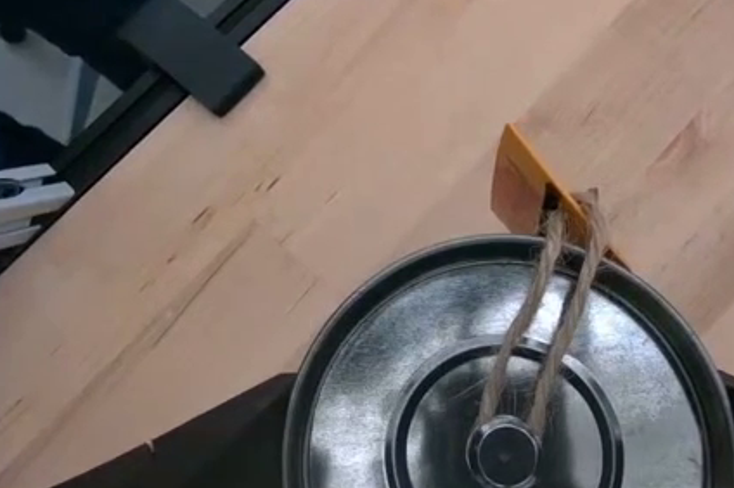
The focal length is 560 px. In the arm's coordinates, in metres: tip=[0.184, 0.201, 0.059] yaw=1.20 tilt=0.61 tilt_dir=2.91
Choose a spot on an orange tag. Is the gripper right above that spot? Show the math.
Orange tag: at (521, 175)
Spot straight below the gripper: (499, 397)
Error right in the image ≈ 0.005 m
Error up in the image ≈ 0.049 m
Image right, in the arm's axes = (cos(yaw), sin(yaw)) = (cos(1.20), sin(1.20)) = (0.362, 0.932)
Image up, in the arm's axes = (-sin(yaw), cos(yaw)) = (-0.932, 0.362)
Move = error right × image right + error up × image up = 0.005 × (0.362, 0.932) + 0.049 × (-0.932, 0.362) = (-0.044, 0.022) m
New position = tip + move = (0.184, 0.201) + (-0.044, 0.022) = (0.140, 0.223) m
Distance to move = √((-0.044)² + 0.022²) = 0.049 m
Lined up (within 0.02 m)? 0.049 ≥ 0.02, so no
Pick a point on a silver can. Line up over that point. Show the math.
Silver can: at (511, 424)
Spot straight below the gripper: (499, 397)
Error right in the image ≈ 0.001 m
Error up in the image ≈ -0.006 m
Image right, in the arm's axes = (cos(yaw), sin(yaw)) = (cos(1.20), sin(1.20)) = (0.362, 0.932)
Image up, in the arm's axes = (-sin(yaw), cos(yaw)) = (-0.932, 0.362)
Move = error right × image right + error up × image up = 0.001 × (0.362, 0.932) + (-0.006) × (-0.932, 0.362) = (0.006, -0.001) m
New position = tip + move = (0.184, 0.201) + (0.006, -0.001) = (0.190, 0.200) m
Distance to move = √(0.006² + (-0.001)²) = 0.006 m
Lined up before moving (within 0.02 m)? 0.006 < 0.02, so yes
